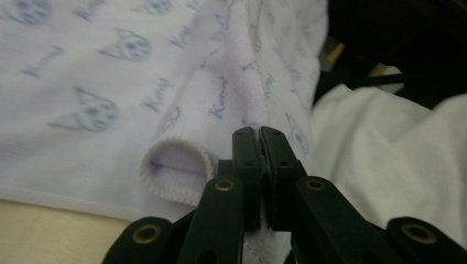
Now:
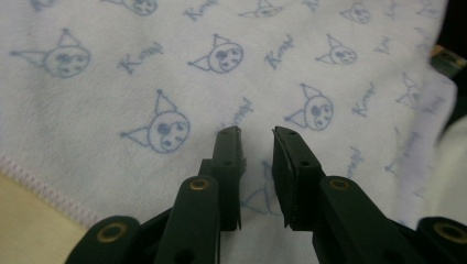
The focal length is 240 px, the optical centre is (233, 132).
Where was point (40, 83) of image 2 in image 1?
out of view
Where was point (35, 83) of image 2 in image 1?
out of view
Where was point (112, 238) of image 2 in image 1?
on the gripper
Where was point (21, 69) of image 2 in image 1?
out of view
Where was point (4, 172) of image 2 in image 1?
out of view
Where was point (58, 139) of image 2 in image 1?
out of view
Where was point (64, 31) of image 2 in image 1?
out of view
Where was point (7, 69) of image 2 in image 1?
out of view
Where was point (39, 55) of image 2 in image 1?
out of view
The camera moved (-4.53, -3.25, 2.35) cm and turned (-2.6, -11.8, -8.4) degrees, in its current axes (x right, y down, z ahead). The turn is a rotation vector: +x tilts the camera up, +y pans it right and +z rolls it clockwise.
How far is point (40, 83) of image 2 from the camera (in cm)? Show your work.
Match in image 1: out of view, so can't triangulate
Estimated depth ≈ 10.2 cm
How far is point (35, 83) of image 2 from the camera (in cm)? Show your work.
Match in image 1: out of view, so can't triangulate
Estimated depth ≈ 10.1 cm
